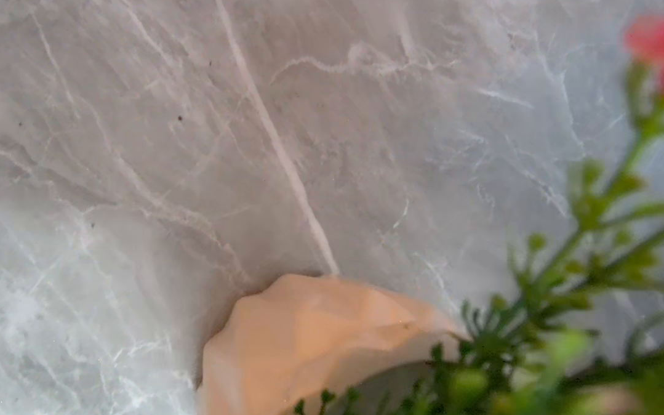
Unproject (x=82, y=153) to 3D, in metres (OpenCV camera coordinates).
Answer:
(-0.094, -0.019, 0.144)

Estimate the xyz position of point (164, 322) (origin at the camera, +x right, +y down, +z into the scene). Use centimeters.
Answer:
(-6.6, 4.2, 14.8)

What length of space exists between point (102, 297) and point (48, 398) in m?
0.040

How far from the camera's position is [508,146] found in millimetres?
208

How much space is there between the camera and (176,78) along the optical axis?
0.159 meters

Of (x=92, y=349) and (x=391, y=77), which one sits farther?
(x=391, y=77)

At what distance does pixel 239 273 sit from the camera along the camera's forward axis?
0.525 ft

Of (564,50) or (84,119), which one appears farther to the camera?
(564,50)

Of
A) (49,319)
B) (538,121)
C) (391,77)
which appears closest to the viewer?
(49,319)

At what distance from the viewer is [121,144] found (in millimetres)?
149

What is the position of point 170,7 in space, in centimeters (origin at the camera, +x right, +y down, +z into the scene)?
(-6.4, -7.2, 16.0)

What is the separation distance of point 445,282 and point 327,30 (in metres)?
0.113

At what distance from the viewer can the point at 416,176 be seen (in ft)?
0.626

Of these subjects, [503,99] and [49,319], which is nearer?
[49,319]

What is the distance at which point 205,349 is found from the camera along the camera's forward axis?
0.487ft

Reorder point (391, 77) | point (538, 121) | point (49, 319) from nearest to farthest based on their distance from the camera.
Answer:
point (49, 319) → point (391, 77) → point (538, 121)

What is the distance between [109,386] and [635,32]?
0.920ft

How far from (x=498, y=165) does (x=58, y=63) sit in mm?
187

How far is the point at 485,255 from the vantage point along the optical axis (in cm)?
19.9

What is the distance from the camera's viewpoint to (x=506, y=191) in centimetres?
20.6

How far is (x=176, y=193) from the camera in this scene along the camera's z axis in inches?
6.08

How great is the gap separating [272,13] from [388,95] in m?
0.057
